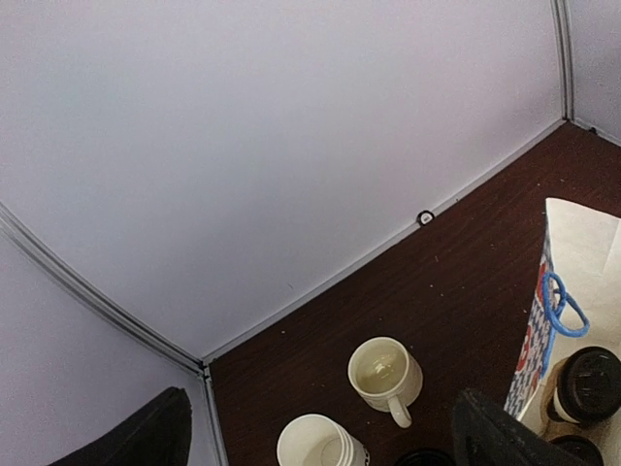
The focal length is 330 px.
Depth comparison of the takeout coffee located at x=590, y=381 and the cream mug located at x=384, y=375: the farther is the cream mug.
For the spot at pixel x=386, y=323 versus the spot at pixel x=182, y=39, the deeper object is the spot at pixel x=386, y=323.
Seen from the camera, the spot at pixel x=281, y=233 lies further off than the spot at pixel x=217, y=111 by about 6.3 inches.
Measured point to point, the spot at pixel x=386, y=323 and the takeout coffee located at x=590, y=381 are 14.2 inches apart.
